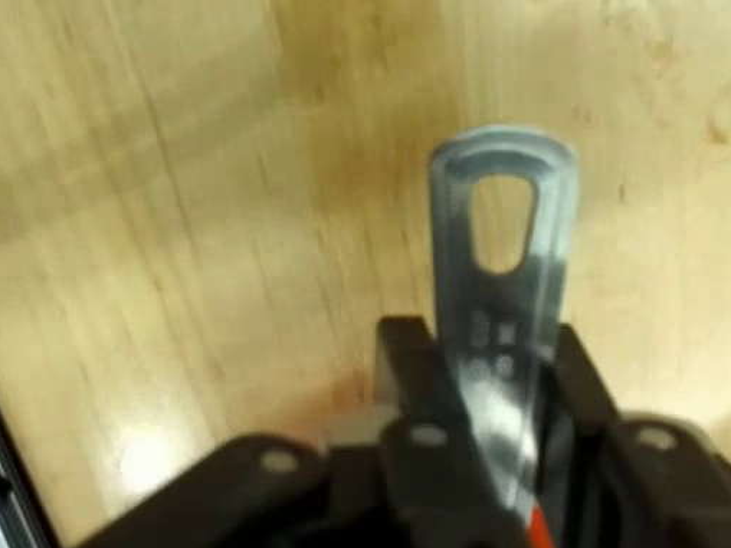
Work out how far pixel [140, 532] is from pixel [343, 227]. Give it in millimeters. A rough figure will do. Digits only.
99
Work out how far pixel [218, 35] is from pixel [112, 512]. Give it in millimeters. A rough figure will do. Digits only.
106
Work out how far pixel [305, 355] is from pixel [665, 512]. Give it in millimeters. A rough figure will do. Digits only.
106
